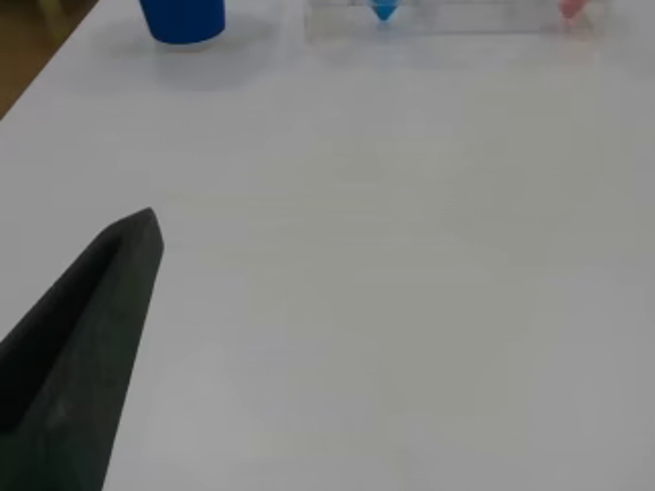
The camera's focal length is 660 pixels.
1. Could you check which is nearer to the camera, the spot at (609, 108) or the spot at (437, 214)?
the spot at (437, 214)
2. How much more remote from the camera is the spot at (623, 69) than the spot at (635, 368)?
7.6 inches
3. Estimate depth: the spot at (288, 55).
19.7 inches
